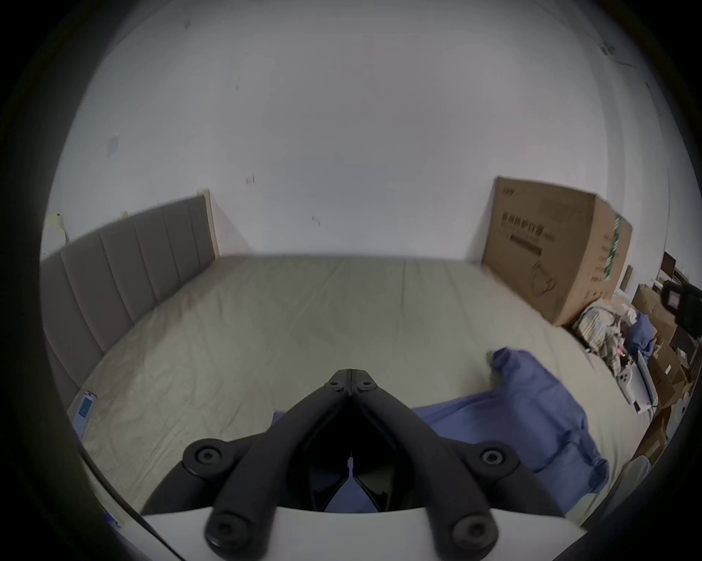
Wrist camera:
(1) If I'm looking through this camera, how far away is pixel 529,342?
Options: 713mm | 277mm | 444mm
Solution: 444mm
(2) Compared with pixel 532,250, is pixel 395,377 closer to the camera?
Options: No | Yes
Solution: Yes
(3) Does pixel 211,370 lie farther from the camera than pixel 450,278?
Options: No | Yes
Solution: No
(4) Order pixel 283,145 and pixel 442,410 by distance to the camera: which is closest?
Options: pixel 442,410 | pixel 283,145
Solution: pixel 442,410
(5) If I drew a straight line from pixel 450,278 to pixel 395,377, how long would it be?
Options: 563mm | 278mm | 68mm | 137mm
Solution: 563mm
